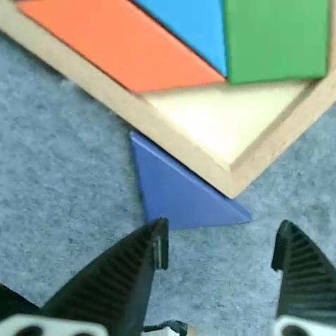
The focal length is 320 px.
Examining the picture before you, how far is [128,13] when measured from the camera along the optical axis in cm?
11.0

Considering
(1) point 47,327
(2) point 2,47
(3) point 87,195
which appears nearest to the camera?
(1) point 47,327

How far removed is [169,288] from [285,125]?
10.4 cm

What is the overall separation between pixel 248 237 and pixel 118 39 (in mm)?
106

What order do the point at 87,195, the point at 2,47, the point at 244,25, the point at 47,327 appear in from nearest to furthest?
1. the point at 47,327
2. the point at 244,25
3. the point at 2,47
4. the point at 87,195

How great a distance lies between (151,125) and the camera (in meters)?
0.13

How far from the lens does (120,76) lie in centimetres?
12.0

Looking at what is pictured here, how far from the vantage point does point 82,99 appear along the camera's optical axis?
0.434 feet

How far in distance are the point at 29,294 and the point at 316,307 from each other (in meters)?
0.15

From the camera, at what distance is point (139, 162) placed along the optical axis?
13.7 cm

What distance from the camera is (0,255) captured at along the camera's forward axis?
0.17 metres

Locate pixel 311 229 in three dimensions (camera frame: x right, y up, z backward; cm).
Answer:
(6.9, -2.9, -14.8)

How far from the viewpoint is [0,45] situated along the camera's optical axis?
0.415 feet

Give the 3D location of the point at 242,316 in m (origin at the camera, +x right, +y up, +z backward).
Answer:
(0.041, -0.083, -0.174)

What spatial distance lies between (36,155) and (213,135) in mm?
78

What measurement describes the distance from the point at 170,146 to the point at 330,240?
9.2cm

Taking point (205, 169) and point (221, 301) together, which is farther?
point (221, 301)

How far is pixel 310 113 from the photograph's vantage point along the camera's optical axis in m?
0.12

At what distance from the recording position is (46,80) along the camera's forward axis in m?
0.13

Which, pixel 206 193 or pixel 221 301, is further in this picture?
pixel 221 301

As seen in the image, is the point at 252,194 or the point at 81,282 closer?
the point at 81,282

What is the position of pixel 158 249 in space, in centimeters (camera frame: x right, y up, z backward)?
(-0.3, -2.9, -11.4)
